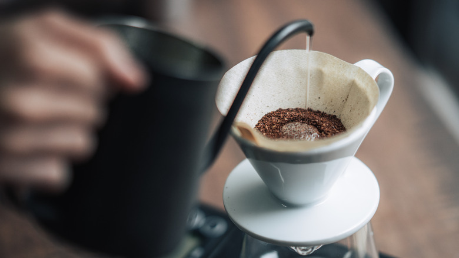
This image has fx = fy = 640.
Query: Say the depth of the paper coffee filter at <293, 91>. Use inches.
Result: approx. 18.9 inches
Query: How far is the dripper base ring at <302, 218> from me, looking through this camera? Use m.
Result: approx. 0.473 meters
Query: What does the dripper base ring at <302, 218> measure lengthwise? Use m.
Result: approx. 0.112 meters
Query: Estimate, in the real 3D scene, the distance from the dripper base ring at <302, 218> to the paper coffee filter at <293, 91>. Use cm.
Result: approx. 9.5 centimeters
